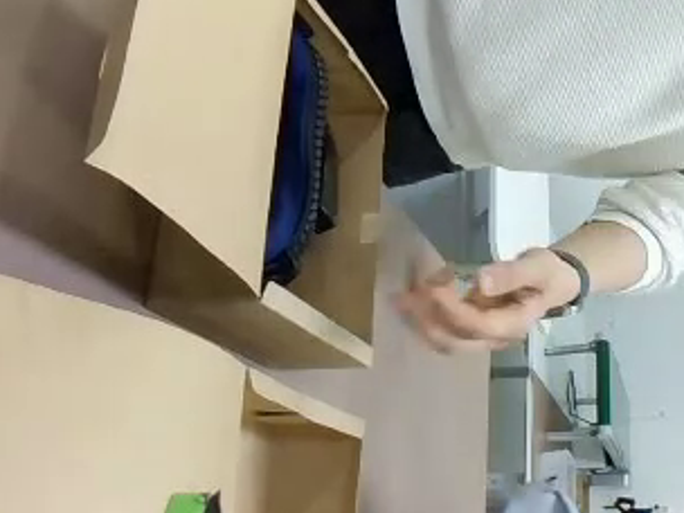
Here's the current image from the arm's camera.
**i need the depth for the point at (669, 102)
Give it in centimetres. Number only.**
82

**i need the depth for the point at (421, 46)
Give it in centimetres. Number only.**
93

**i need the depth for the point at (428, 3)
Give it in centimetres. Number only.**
91

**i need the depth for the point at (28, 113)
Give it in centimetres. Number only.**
50

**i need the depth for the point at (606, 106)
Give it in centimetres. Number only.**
85

